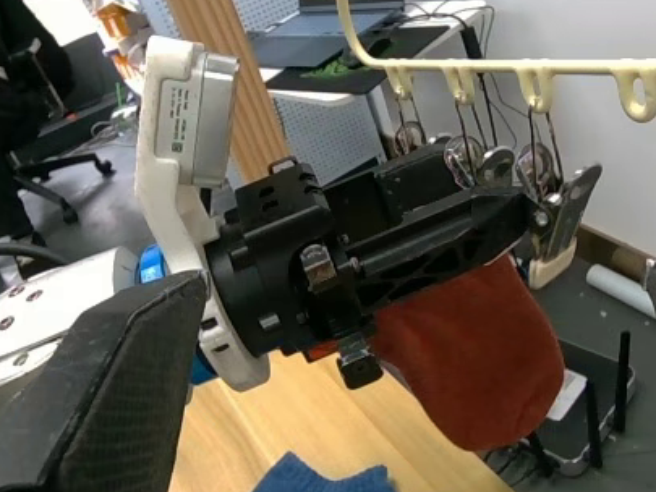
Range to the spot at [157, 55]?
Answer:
About 18.5 centimeters from the camera.
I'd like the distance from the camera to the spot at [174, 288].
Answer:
Depth: 9.5 centimeters.
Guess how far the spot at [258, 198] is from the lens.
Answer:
I'd say 22.1 centimeters.
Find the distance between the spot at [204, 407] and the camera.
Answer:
The depth is 49.1 centimeters.
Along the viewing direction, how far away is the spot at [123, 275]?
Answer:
22.3 centimeters.
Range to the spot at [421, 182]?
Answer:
Depth: 23.3 centimeters.
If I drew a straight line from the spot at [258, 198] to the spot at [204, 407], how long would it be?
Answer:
It comes to 31.1 centimeters.
